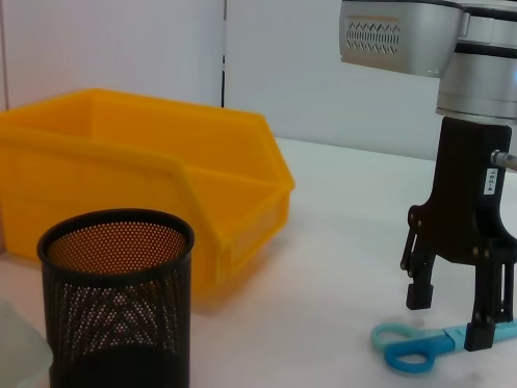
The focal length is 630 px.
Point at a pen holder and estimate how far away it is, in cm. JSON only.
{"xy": [113, 305], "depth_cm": 32.9}
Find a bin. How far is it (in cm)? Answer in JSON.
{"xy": [125, 159], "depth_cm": 45.6}
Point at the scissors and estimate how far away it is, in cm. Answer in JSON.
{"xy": [428, 348], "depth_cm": 43.9}
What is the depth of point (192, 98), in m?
0.85
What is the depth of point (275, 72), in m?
0.90
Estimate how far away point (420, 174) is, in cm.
80.3
